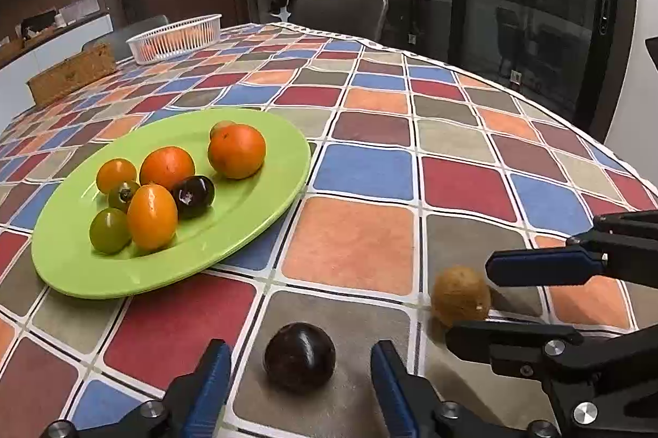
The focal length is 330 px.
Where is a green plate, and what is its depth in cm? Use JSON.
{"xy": [245, 207], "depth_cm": 18.8}
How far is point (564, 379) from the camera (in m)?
0.07
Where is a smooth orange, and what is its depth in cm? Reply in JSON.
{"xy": [153, 216], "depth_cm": 16.6}
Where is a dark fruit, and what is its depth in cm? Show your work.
Pixel: (299, 354)
Edges: (266, 346), (333, 369)
Size in the image = sqrt((333 - 266)**2 + (369 - 346)**2) = 71 px
Real size ~ 2.7 cm
Distance from the camera = focal length * real size / size in the image = 330 * 2.7 / 71 = 12.5 cm
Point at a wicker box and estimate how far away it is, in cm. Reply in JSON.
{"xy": [78, 71], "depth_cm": 60.1}
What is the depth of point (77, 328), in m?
0.15
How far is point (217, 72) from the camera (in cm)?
45.8
